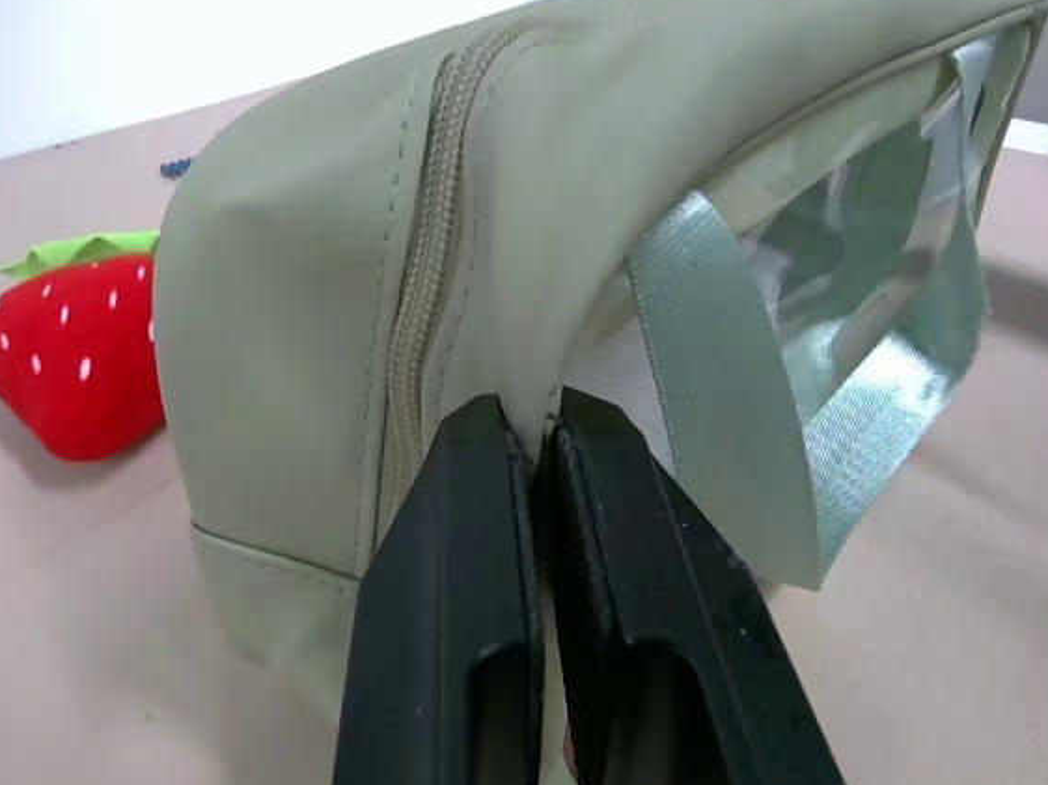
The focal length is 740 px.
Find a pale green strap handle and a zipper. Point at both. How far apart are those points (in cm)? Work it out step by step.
Pale green strap handle: at (784, 487), depth ≈ 11.5 cm
Zipper: at (435, 226), depth ≈ 9.9 cm
Gap across the image ≈ 6.6 cm
Depth gap = 11.5 - 9.9 = 1.6 cm
Total distance = √(gap across the image² + depth gap²) = √(6.6² + 1.6²) = 6.8 cm
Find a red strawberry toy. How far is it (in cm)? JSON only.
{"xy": [62, 345], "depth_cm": 25.3}
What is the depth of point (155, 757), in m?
0.18
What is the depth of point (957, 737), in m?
0.19
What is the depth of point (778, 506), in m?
0.12
